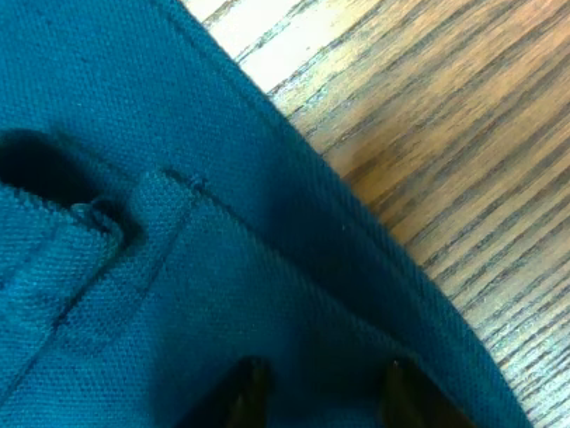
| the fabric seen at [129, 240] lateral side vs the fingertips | left |
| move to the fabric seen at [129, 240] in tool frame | 0.038 m left, 0.030 m up, 0.007 m forward |
